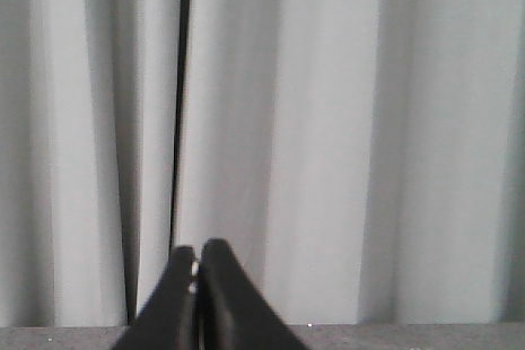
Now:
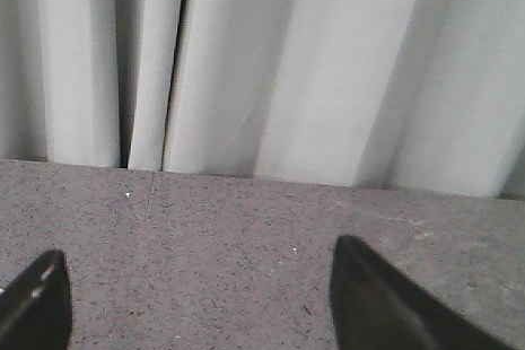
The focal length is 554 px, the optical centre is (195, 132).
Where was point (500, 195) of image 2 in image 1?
[502, 319]
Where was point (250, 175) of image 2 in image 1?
hidden
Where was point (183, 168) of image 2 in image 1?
hidden
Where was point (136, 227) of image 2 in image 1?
out of view
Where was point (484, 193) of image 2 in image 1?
[486, 318]
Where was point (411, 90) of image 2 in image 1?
[390, 221]
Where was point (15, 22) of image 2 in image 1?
[30, 190]
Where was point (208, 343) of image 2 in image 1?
out of view
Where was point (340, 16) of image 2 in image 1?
[312, 158]
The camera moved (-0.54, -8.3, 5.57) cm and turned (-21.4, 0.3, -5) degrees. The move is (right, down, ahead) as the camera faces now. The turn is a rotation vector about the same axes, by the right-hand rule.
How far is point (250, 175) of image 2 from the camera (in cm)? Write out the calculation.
In image 1: hidden, so can't triangulate
Depth: about 73.5 cm
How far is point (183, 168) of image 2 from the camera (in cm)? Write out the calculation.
In image 1: hidden, so can't triangulate
Depth: about 68.6 cm
